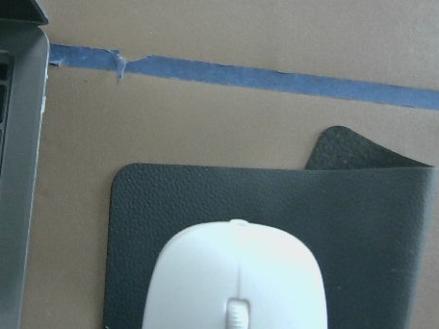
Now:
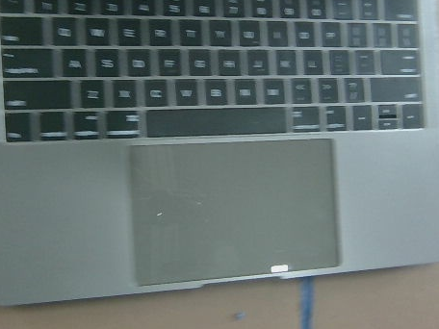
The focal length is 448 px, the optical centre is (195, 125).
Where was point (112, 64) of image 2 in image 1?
out of view
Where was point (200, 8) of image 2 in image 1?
out of view
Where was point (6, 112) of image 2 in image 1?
out of view
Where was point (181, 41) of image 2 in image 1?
out of view
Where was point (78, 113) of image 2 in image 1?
out of view
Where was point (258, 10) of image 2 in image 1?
out of view
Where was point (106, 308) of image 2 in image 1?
out of view
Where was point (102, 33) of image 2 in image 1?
out of view
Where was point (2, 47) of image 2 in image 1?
out of view
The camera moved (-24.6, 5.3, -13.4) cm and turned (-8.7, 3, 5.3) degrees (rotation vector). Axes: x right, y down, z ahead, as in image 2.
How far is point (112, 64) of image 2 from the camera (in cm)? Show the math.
In image 1: out of view, so can't triangulate
Depth: about 27.4 cm
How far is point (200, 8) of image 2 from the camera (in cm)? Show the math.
In image 1: out of view, so can't triangulate
Depth: about 28.6 cm
